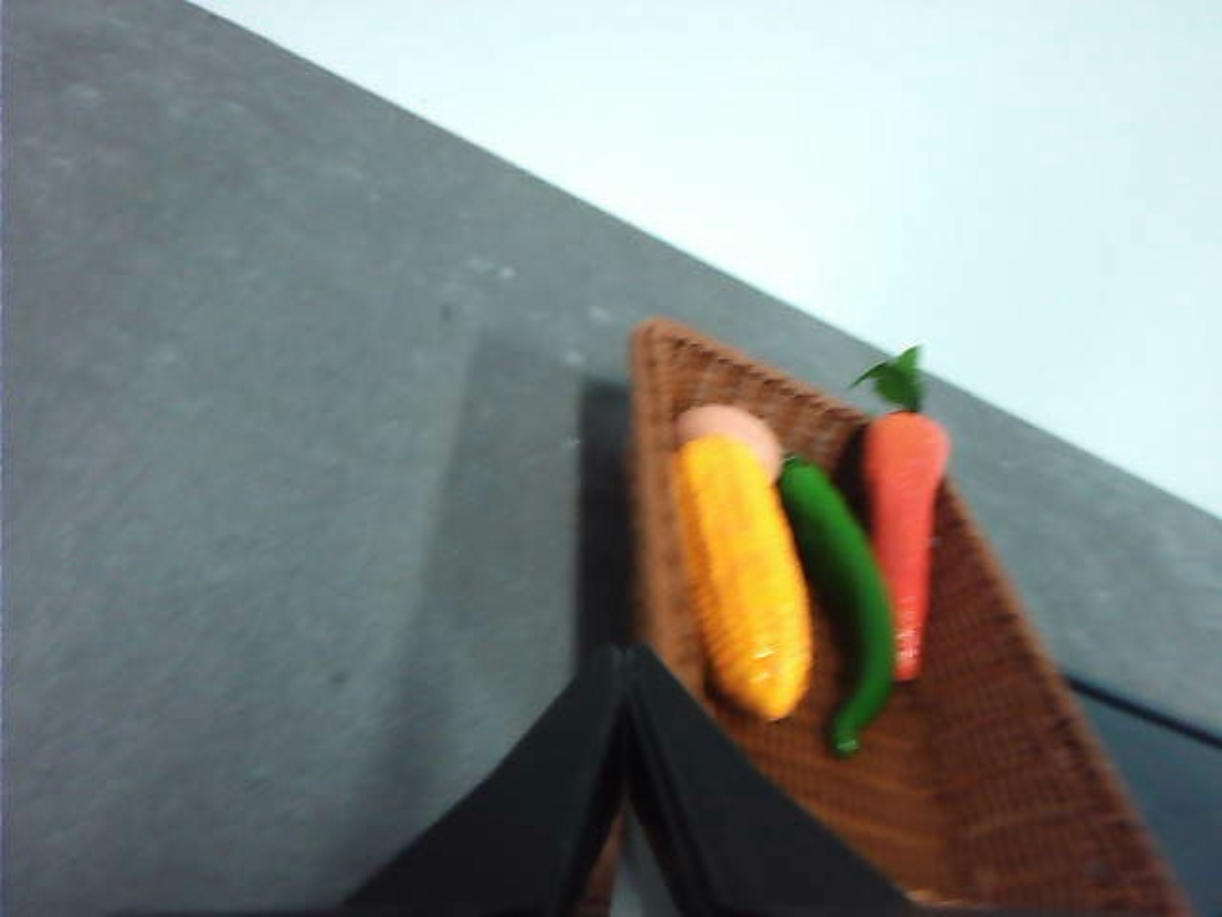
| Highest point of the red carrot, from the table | 8.9 cm |
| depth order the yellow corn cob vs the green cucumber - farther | The green cucumber |
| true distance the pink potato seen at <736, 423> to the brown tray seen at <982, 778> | 18.6 cm |
